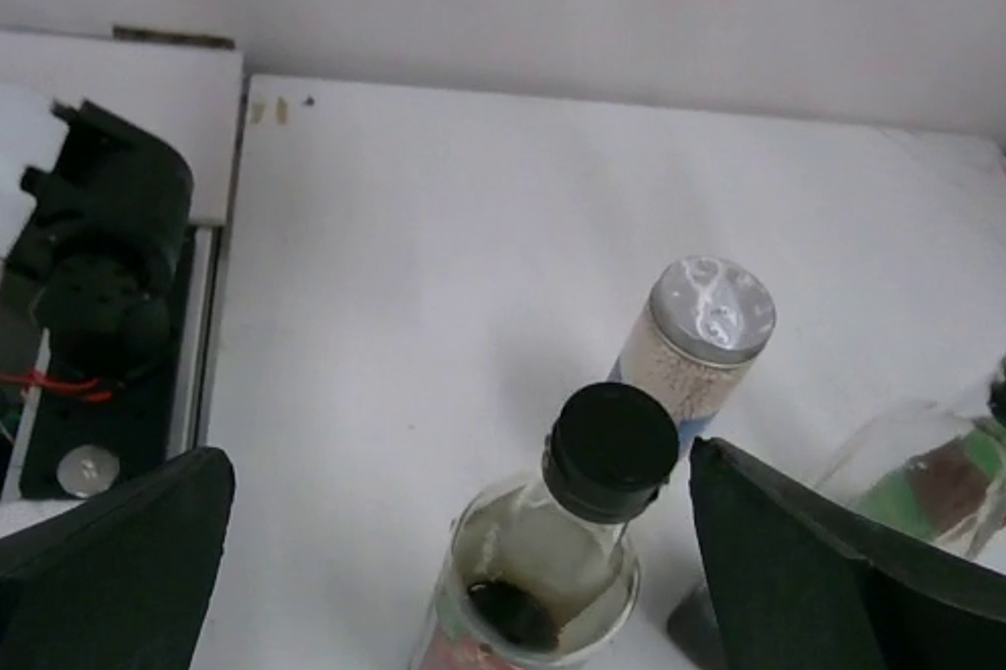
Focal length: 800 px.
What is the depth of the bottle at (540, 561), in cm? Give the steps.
Physical size ≈ 6.1 cm
Endpoints: (476, 501), (616, 633)
Apparent size = √((616 − 476)² + (633 − 501)²) = 192 px
Depth = focal length × physical size / apparent size = 800 × 6.1 / 192 = 25.4 cm
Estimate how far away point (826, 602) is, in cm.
9.0
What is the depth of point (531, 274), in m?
0.567
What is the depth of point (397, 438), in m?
0.471
